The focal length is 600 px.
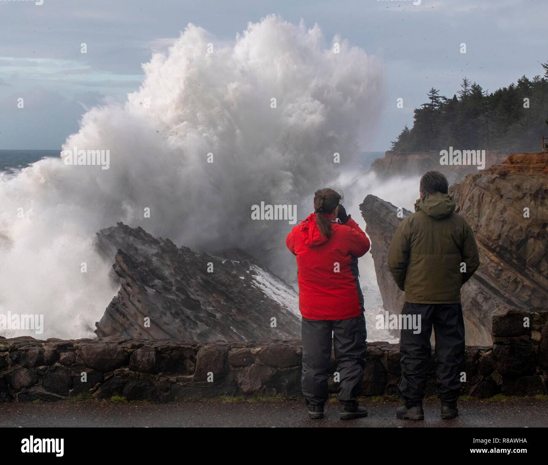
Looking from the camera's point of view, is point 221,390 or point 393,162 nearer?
point 221,390

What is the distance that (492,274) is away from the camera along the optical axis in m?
20.5

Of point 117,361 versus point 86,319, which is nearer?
point 117,361

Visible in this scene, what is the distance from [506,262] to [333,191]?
57.3 ft

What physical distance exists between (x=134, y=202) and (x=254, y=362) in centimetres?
2796

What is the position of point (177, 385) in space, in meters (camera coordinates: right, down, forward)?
(-0.86, 1.37, 5.36)

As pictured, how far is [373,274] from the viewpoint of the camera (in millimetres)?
40969

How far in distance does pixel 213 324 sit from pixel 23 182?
53.5 ft

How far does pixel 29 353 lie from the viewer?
17.8 feet

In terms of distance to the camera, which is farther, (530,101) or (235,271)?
(530,101)

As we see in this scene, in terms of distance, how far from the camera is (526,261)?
2036 centimetres

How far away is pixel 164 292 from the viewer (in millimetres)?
17359

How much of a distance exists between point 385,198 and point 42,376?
53325 mm

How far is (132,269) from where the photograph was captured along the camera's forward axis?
17.5 metres

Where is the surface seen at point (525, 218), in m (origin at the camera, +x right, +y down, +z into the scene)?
(8.44, -0.48, 20.19)

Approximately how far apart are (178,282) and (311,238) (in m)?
14.6

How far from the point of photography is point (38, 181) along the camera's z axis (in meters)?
29.0

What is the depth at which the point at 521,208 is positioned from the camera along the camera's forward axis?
20.2 metres

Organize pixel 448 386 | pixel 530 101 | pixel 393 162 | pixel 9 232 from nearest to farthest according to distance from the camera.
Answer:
pixel 448 386
pixel 9 232
pixel 530 101
pixel 393 162

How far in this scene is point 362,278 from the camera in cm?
3972

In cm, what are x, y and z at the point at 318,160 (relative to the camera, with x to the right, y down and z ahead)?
(326, -524, 4372)

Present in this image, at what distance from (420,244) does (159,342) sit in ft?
8.46

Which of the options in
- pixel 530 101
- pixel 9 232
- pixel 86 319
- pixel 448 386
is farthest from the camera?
pixel 530 101
